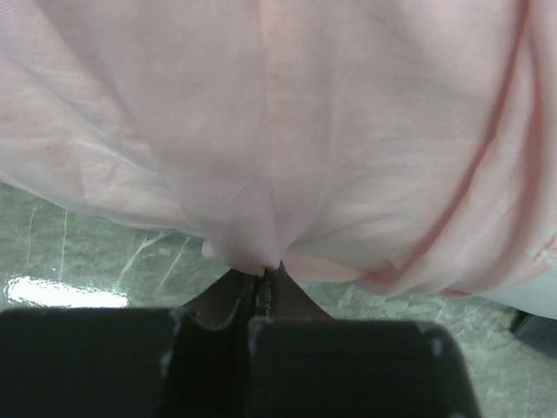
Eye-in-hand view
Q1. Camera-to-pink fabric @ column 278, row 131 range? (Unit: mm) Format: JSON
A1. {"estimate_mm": 157}

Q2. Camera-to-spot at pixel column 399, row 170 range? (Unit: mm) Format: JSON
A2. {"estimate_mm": 171}

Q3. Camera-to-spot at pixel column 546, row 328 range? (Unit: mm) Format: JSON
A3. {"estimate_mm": 363}

